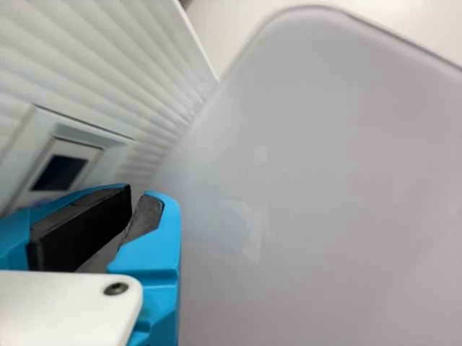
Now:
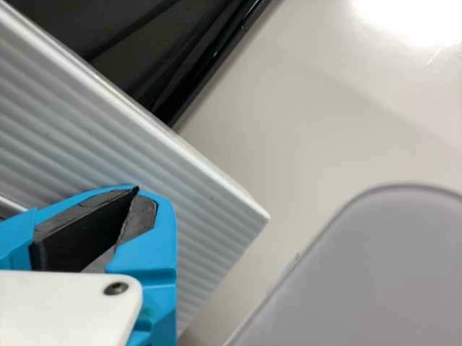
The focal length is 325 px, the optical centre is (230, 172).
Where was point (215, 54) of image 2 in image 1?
out of view
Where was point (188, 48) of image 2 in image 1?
out of view
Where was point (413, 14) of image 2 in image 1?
out of view
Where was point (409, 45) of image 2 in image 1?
out of view
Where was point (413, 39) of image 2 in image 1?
out of view
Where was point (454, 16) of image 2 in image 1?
out of view
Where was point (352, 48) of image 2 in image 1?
out of view
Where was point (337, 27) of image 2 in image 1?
out of view
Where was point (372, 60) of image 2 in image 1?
out of view
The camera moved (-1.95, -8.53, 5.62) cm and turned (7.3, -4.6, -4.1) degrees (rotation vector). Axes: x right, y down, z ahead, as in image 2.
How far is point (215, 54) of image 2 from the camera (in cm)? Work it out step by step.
Same point in image 1: out of view, so can't triangulate
Depth ~ 89.3 cm
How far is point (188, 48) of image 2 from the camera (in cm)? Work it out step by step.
Same point in image 1: out of view, so can't triangulate
Depth ~ 86.4 cm
